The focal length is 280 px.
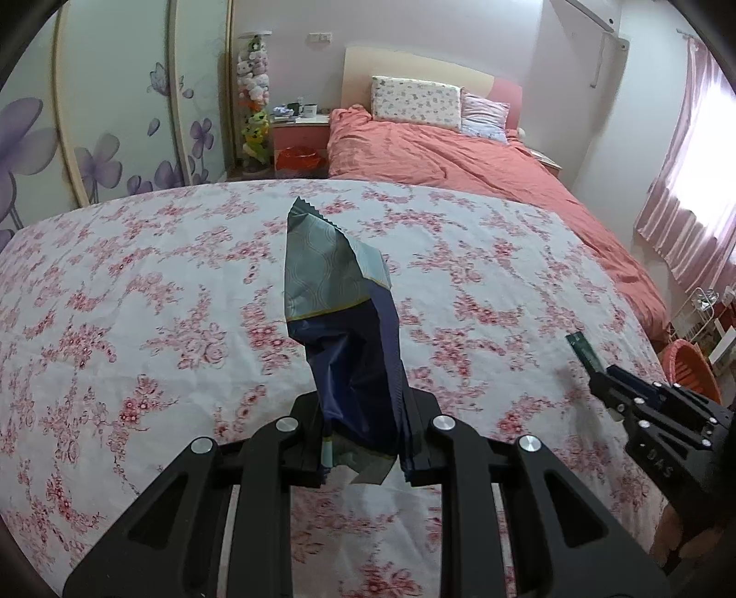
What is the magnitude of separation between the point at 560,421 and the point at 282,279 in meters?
0.234

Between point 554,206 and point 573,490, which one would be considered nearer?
point 573,490

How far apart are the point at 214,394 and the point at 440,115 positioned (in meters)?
2.145

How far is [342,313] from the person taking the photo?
0.082 m

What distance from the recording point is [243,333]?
0.580 feet

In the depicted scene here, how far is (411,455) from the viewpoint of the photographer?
0.068m

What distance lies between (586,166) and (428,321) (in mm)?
3368

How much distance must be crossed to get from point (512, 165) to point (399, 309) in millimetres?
1706

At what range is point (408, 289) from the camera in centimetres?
22.2

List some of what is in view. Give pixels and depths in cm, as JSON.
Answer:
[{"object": "pink floral tablecloth", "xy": [138, 299], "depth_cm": 18.1}]

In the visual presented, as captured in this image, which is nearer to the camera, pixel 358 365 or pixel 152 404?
pixel 358 365

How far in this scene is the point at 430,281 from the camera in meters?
0.231

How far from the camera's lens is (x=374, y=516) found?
11.2cm

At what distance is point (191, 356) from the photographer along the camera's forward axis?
0.158 m

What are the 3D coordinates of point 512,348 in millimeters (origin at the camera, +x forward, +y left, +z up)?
(193, -111, -36)

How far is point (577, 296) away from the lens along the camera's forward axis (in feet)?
0.807

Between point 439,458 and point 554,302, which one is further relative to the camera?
point 554,302

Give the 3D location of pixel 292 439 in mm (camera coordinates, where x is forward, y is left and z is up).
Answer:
(71, 21, -39)
